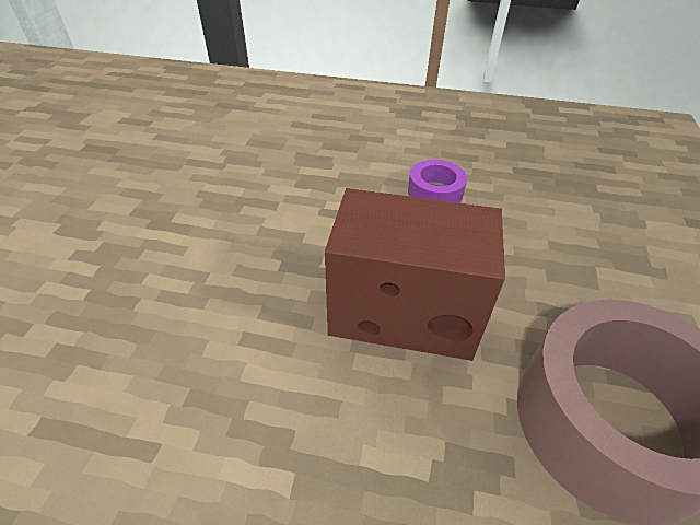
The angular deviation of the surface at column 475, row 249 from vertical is 90 deg.
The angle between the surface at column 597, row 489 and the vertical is 0 deg.
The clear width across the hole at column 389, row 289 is 1.2 cm.
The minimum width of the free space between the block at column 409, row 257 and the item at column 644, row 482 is 3.0 cm.
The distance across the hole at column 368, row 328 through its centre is 1.5 cm.
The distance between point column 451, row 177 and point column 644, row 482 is 27.5 cm.
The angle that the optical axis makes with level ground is 46 deg.
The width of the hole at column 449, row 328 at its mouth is 2.7 cm.
